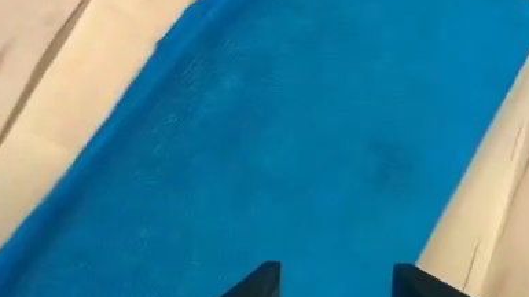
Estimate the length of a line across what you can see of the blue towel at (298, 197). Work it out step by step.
Physical size ~ 14.5 cm
Edge pixels: (120, 102), (413, 258)
Size in the image = sqrt((413 - 120)**2 + (258 - 102)**2) = 332 px
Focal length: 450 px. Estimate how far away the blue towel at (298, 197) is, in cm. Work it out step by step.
Distance from the camera = focal length * physical size / size in the image = 450 * 14.5 / 332 = 19.7 cm
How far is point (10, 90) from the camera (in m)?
0.16
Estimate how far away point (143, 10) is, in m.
0.18
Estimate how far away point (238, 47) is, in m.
0.19
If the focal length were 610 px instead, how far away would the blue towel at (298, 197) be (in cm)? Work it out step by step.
Distance from the camera = focal length * physical size / size in the image = 610 * 14.5 / 332 = 26.6 cm
